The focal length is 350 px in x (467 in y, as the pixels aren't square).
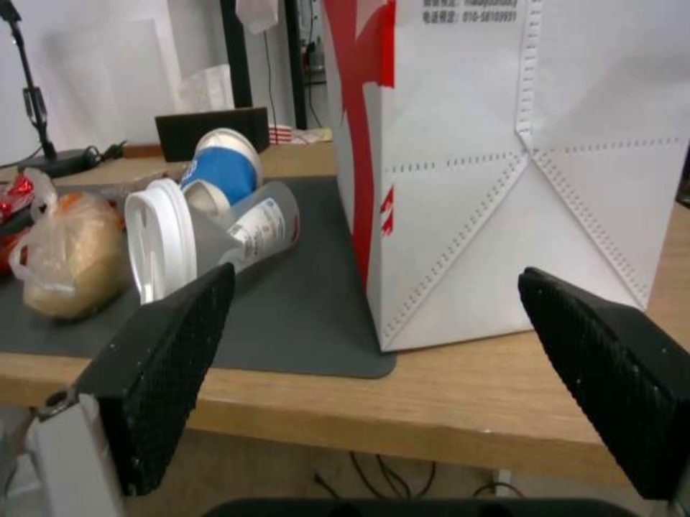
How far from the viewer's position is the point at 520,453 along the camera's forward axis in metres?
0.168

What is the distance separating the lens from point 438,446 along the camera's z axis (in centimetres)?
17.9

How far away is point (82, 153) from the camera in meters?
0.801

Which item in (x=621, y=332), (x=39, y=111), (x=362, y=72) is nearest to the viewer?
(x=621, y=332)

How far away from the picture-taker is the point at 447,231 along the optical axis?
0.204 meters

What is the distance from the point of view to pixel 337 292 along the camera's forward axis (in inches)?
11.51

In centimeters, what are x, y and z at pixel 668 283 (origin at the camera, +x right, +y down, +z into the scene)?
(23.6, 1.3, 25.3)

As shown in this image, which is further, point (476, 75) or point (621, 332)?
point (476, 75)

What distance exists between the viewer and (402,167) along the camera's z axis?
7.42 inches

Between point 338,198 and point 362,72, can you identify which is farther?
point 338,198

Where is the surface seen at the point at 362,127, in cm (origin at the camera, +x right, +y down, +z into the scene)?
(1.0, -6.1, 21.6)

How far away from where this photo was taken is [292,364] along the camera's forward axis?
0.747 feet

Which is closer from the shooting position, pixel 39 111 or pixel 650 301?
pixel 650 301

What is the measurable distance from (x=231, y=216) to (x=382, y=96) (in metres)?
0.186

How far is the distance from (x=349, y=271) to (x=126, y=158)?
833 mm

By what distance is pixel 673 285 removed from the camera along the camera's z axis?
0.824 ft

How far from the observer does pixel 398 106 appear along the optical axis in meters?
0.179

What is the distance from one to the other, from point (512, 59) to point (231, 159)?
13.32 inches

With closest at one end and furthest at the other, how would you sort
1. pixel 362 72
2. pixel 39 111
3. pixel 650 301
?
1. pixel 362 72
2. pixel 650 301
3. pixel 39 111

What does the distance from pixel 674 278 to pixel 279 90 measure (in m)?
1.327

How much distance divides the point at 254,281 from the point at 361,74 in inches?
7.00

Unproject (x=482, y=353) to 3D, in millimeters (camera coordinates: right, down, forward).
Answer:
(85, 44, 217)

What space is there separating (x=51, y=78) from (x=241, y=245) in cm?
100.2
